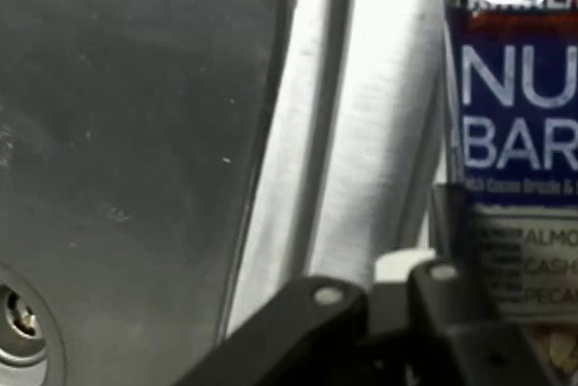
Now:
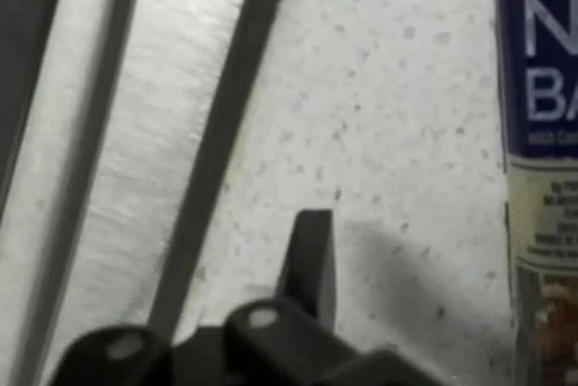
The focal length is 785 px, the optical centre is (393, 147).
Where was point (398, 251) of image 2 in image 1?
hidden
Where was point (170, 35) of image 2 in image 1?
[362, 183]
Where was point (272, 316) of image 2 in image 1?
on the gripper
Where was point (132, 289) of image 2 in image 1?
hidden
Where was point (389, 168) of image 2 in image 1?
hidden
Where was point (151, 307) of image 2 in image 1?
out of view
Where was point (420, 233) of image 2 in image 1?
hidden
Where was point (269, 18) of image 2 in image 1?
[438, 163]
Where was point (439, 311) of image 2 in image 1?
out of view
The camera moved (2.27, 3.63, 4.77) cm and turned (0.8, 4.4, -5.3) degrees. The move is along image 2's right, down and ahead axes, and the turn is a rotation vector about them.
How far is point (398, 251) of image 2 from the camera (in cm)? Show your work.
Same point in image 1: hidden, so can't triangulate
Depth ~ 18.1 cm
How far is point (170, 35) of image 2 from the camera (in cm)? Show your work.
Same point in image 1: (362, 183)
Lens distortion: small
Corrected for the turn = (362, 183) rotated by (-0.8, -4.4, 5.3) degrees = (298, 188)
Shift in y = 188 - 35 = 153 px
Pixels from centre = 188 - 147 = 41 px
Depth = (focal length * move down - pixels from centre * move ahead) / shift = (785 * 3.63 - 41 * 4.77) / 153 = (2849.55 - 195.57) / 153 = 2653.98 / 153 = 17.3 cm
